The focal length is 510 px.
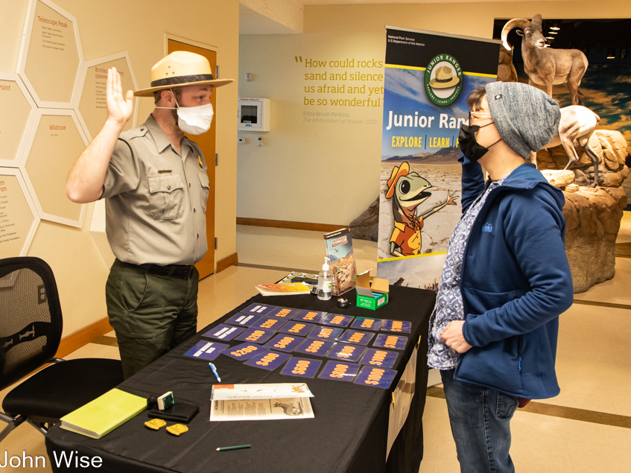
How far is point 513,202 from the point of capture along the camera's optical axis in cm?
136

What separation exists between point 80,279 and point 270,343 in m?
2.37

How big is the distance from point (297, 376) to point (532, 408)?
2.04 meters

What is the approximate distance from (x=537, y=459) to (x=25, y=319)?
2.47m

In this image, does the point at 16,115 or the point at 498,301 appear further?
the point at 16,115

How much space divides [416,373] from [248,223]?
6631mm

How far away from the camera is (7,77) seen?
2.99 m

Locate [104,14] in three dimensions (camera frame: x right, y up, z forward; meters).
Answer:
(-1.51, 1.59, 3.71)

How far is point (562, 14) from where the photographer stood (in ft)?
21.8

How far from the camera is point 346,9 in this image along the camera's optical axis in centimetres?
760

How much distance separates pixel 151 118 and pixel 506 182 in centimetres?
145

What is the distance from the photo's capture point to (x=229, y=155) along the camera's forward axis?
570 cm

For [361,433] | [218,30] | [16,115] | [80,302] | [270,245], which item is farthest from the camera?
[270,245]

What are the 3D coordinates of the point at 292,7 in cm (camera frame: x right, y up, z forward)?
(-33, 333, 745)

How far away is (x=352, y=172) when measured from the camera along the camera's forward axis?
7979 millimetres

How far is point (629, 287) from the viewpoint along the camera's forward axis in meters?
5.76

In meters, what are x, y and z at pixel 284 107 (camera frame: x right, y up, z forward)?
(-0.48, 2.03, 8.09)

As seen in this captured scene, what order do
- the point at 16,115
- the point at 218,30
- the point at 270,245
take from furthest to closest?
the point at 270,245 → the point at 218,30 → the point at 16,115

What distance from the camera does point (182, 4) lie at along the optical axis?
460 cm

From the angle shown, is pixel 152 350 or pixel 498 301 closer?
pixel 498 301

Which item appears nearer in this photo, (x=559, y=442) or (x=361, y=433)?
(x=361, y=433)

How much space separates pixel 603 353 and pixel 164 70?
373 centimetres

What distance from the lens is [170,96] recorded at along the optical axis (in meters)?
2.08
